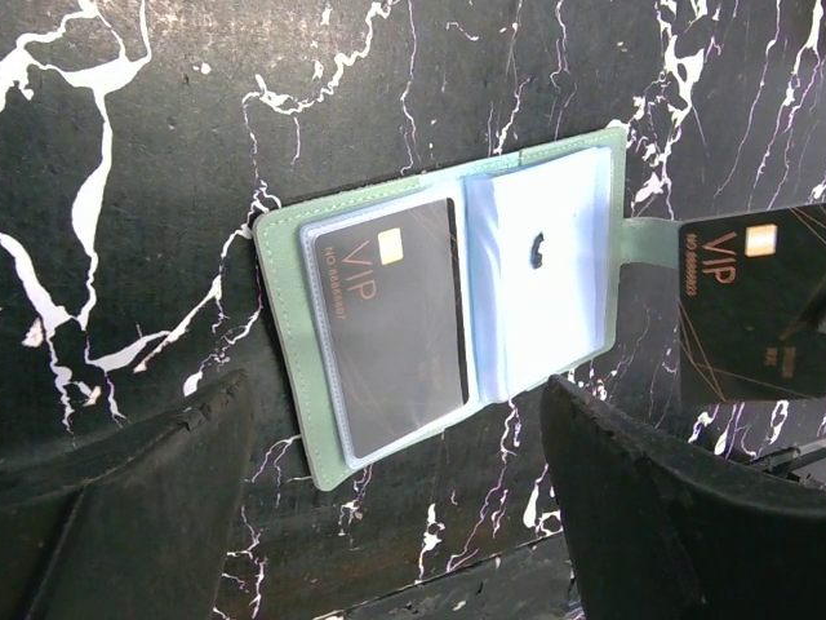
- I need to know whether the dark credit card at (765, 261) is less than 8 inches from the hand's fingertips. Yes or no?
- yes
- Does the ray from the fingers go within 1 inch of the card holder at (545, 190)? Yes or no?
- no
- In the direction the gripper is pointing, how far off is the card holder at (545, 190), in inches?
- 3.3 inches
